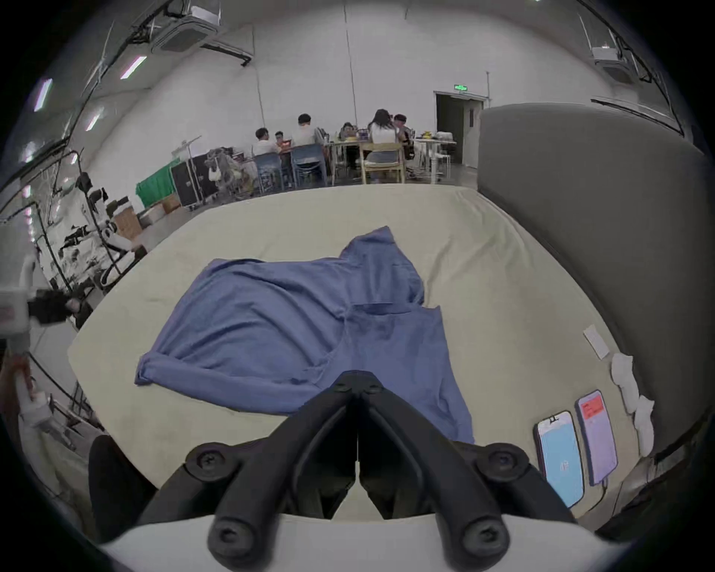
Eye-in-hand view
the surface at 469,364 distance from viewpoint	29.1 cm
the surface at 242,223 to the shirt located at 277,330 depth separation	51.7 cm
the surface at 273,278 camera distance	49.0 cm
